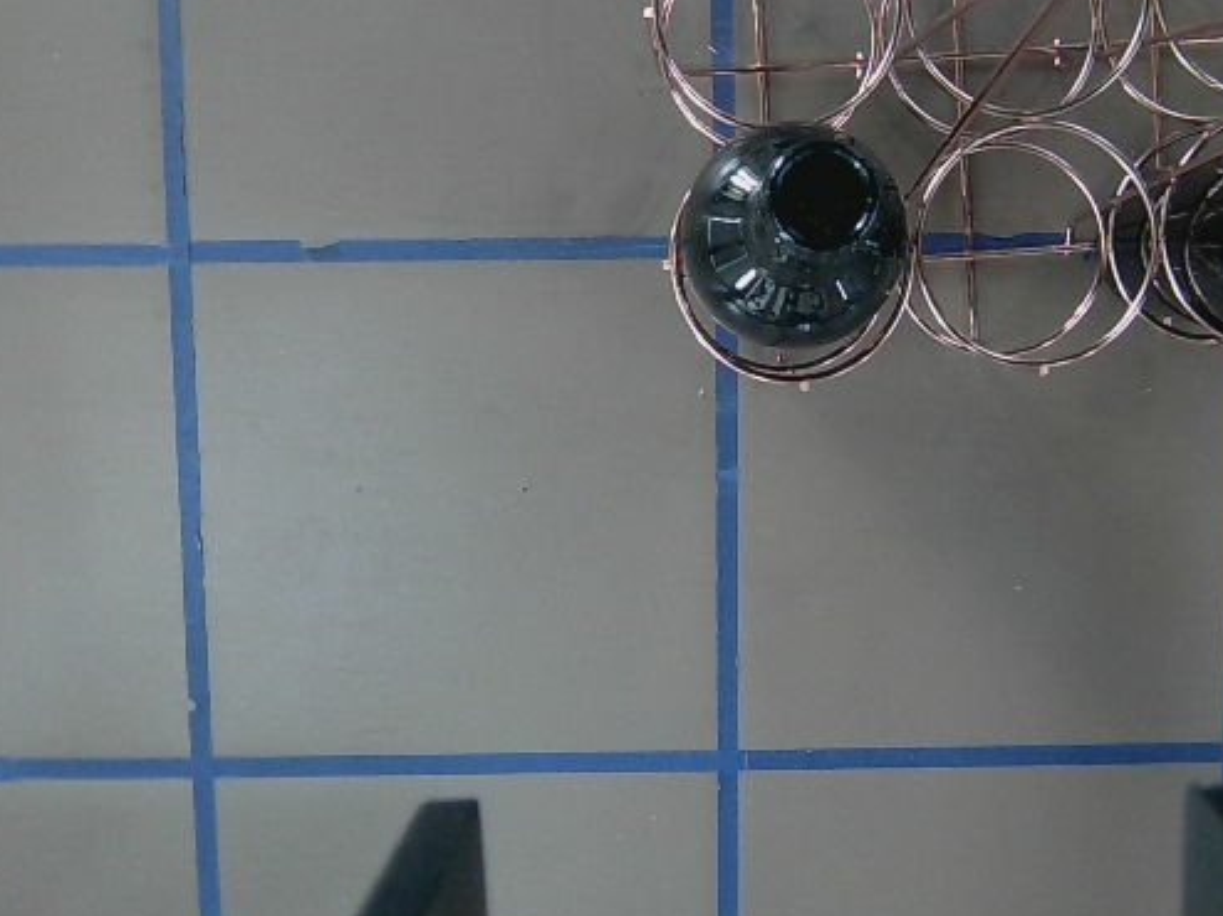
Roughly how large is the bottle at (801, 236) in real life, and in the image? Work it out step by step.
Actual size ~ 7.2 cm
Edge pixels: (679, 236), (907, 236)
Size in the image = 907 - 679 = 228 px
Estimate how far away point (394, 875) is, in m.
0.123
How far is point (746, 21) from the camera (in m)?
0.508
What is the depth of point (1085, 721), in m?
0.540
